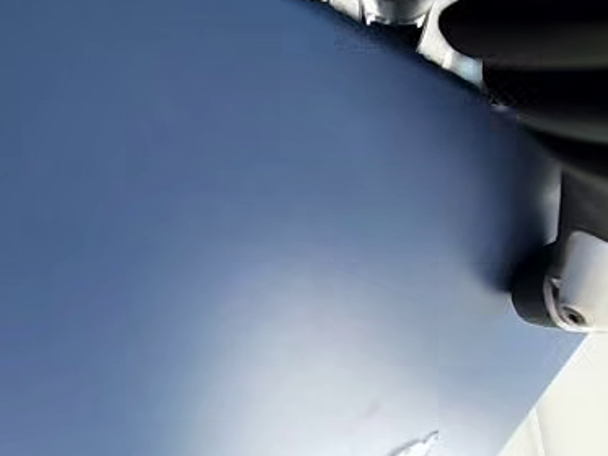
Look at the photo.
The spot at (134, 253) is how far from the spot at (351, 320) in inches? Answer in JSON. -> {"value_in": 1.7}
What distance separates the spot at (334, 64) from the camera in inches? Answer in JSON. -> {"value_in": 2.6}
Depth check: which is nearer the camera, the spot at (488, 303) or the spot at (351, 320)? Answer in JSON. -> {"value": "spot at (351, 320)"}
